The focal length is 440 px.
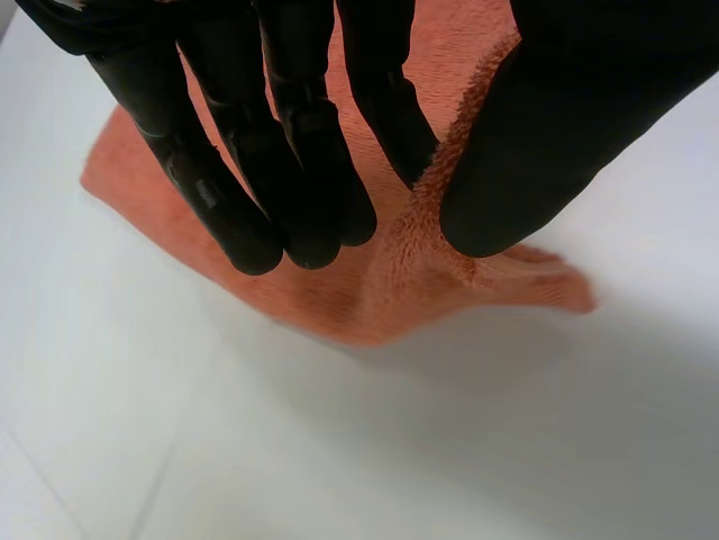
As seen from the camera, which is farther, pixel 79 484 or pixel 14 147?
pixel 14 147

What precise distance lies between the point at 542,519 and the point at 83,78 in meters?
0.50

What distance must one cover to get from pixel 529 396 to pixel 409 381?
49 mm

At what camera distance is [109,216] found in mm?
336

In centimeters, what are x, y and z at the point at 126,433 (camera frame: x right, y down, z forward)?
(-14.6, 10.0, 27.3)

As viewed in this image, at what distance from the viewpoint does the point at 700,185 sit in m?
0.15

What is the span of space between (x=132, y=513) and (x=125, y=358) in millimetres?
94

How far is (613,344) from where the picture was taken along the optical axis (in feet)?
0.51

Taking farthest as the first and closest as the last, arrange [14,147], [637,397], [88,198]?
[14,147] → [88,198] → [637,397]

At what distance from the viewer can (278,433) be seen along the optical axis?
0.22 meters

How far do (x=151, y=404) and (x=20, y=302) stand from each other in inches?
7.86

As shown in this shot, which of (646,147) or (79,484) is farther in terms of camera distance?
(79,484)

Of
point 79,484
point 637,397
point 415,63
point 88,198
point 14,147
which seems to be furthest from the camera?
point 14,147

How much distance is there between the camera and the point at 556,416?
160 mm

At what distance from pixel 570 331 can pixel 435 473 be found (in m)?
0.08

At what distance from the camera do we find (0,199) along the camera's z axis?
43.9cm

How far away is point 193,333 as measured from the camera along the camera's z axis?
0.26 metres

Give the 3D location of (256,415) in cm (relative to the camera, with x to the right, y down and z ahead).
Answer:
(-5.4, 7.4, 22.9)

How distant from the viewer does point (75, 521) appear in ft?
0.91

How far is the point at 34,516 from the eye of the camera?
296mm

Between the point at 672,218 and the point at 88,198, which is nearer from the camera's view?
the point at 672,218

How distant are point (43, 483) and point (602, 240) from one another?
372 mm

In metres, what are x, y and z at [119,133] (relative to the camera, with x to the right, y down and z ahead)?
(-0.191, -0.111, 0.346)
